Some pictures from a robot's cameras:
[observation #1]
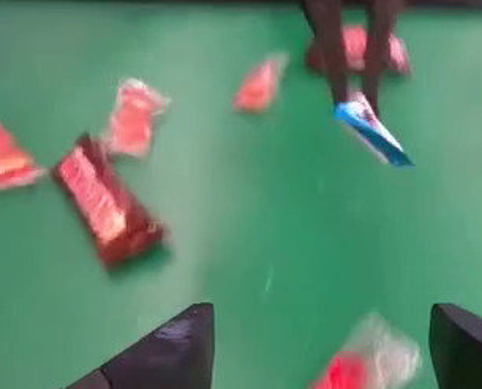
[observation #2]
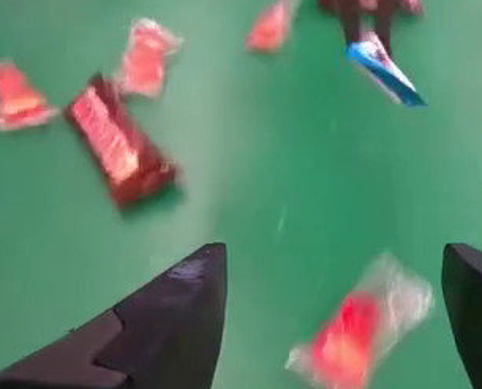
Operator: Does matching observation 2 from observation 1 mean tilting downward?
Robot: yes
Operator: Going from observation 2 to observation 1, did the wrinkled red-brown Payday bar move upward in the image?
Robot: no
